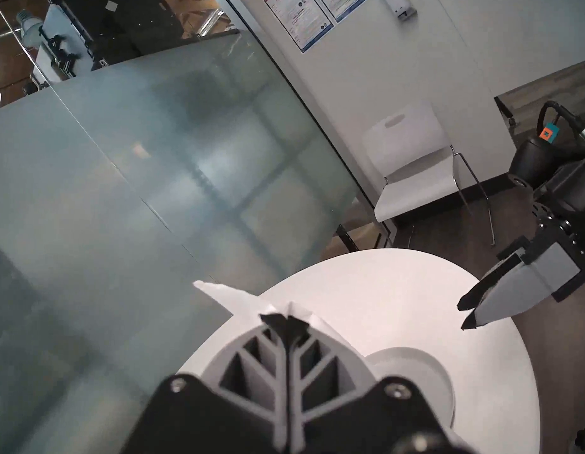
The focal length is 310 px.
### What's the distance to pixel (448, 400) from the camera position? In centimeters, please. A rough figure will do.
33 cm

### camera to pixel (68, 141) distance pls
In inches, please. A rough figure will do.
36 in

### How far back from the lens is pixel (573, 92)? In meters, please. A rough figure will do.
2.08 m

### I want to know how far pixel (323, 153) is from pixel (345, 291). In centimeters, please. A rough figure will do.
146 cm

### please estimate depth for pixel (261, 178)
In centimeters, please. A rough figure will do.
151 cm

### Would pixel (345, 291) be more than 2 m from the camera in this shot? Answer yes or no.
No

